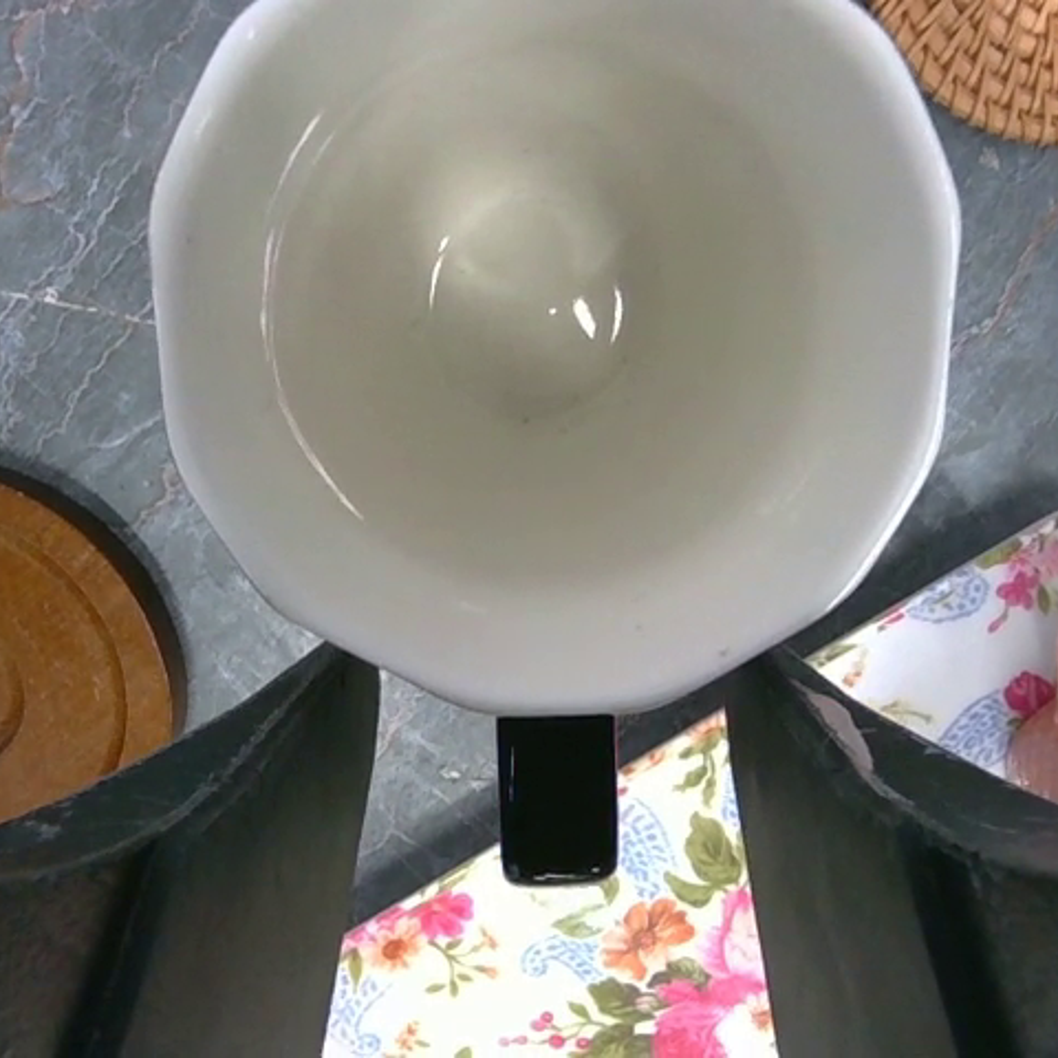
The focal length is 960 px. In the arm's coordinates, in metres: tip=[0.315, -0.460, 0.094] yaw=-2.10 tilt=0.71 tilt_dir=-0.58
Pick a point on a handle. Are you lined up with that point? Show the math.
Handle: at (554, 748)
Spot straight below the gripper: (546, 651)
Gap right in the picture ≈ -0.001 m
Gap up in the picture ≈ -0.003 m
Picture right, in the arm's axes = (cos(yaw), sin(yaw)) = (cos(-2.10), sin(-2.10)) = (-0.505, -0.863)
Picture up, in the arm's axes = (-sin(yaw), cos(yaw)) = (0.863, -0.505)
Move = gap right * picture right + gap up * picture up = -0.001 * (-0.505, -0.863) + (-0.003) * (0.863, -0.505) = (-0.002, 0.002) m
New position = tip + move = (0.315, -0.460) + (-0.002, 0.002) = (0.313, -0.458) m
Distance to move = sqrt((-0.002)^2 + 0.002^2) = 0.003 m
Lined up (within 0.02 m)? 0.003 < 0.02, so yes
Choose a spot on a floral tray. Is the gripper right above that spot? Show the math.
Floral tray: at (605, 970)
Spot straight below the gripper: (546, 651)
Gap right in the picture ≈ 0.016 m
Gap up in the picture ≈ -0.111 m
Picture right, in the arm's axes = (cos(yaw), sin(yaw)) = (cos(-2.10), sin(-2.10)) = (-0.505, -0.863)
Picture up, in the arm's axes = (-sin(yaw), cos(yaw)) = (0.863, -0.505)
Move = gap right * picture right + gap up * picture up = 0.016 * (-0.505, -0.863) + (-0.111) * (0.863, -0.505) = (-0.104, 0.042) m
New position = tip + move = (0.315, -0.460) + (-0.104, 0.042) = (0.211, -0.418) m
Distance to move = sqrt((-0.104)^2 + 0.042^2) = 0.112 m
Lined up (within 0.02 m)? 0.112 >= 0.02, so no
